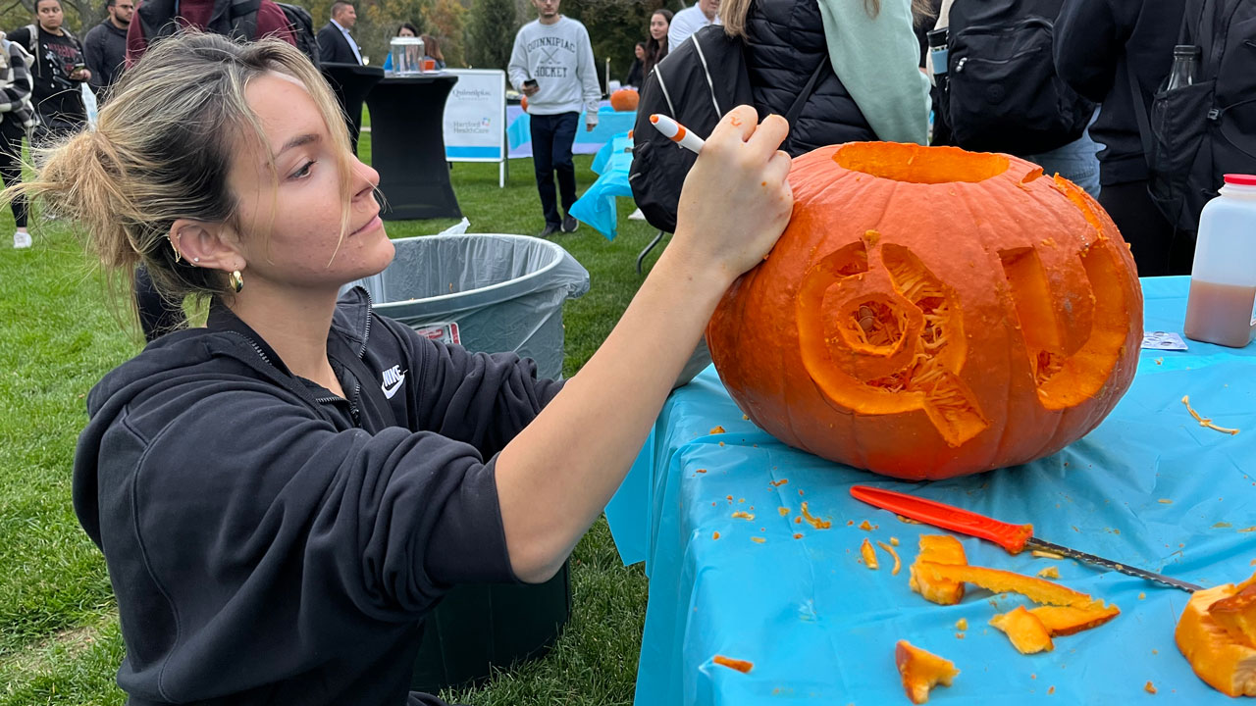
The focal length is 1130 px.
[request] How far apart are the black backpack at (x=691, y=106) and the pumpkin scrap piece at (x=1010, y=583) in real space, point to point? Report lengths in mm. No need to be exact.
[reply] Just about 1291 millimetres.
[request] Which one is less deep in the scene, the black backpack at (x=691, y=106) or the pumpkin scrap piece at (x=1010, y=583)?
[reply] The closer one is the pumpkin scrap piece.
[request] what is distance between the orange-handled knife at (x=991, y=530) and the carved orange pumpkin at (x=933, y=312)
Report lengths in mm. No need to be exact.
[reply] approx 179 millimetres
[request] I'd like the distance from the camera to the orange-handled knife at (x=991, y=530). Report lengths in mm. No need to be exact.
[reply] The camera is 823 millimetres from the orange-handled knife at (x=991, y=530).
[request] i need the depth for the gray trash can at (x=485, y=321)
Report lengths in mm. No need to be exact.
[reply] I'd say 1609 millimetres.
